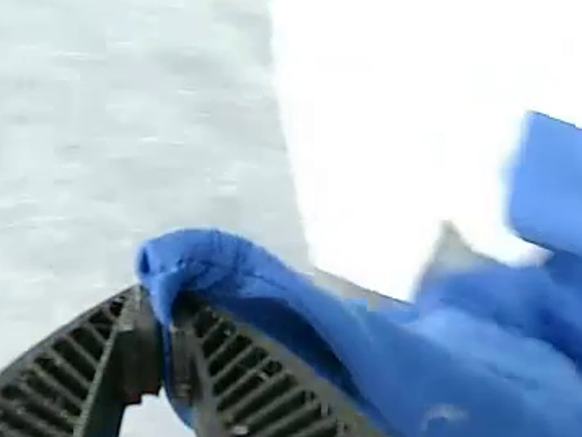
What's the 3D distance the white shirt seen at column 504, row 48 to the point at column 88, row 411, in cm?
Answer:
28.7 cm.
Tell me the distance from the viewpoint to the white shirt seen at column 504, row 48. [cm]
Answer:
33.9 cm.
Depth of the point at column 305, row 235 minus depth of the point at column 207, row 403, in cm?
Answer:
24.4 cm.
